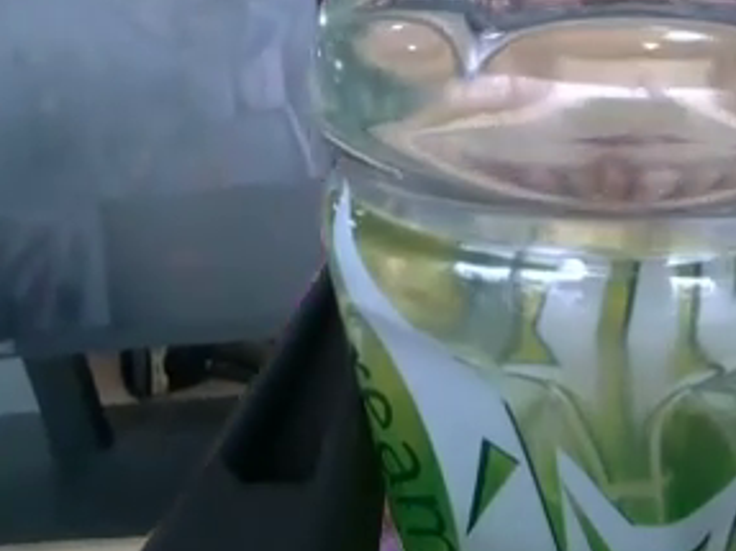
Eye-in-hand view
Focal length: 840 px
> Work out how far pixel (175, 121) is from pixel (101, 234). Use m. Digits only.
0.086
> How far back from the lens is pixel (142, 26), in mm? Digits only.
546
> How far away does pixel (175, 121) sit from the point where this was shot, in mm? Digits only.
544
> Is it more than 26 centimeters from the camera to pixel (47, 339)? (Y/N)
Y
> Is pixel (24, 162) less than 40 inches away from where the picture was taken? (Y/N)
Y
